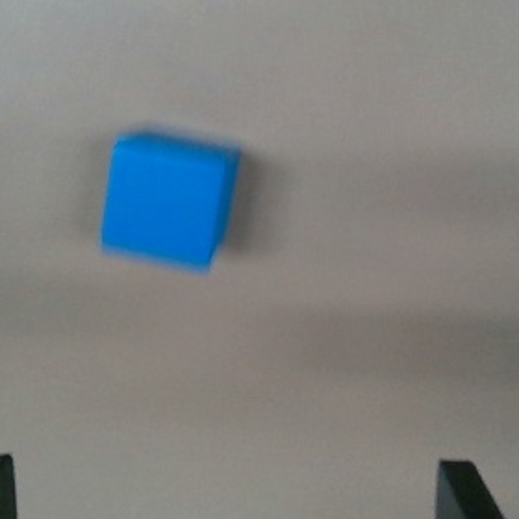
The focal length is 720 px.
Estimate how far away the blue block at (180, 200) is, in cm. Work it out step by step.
Physical size ~ 5.3 cm
Endpoints: (109, 186), (229, 210)
Size in the image = sqrt((229 - 109)**2 + (210 - 186)**2) = 122 px
Depth = focal length * physical size / size in the image = 720 * 5.3 / 122 = 31.3 cm
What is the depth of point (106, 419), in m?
0.391
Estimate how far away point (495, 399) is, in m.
0.374
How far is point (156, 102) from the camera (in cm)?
34.8
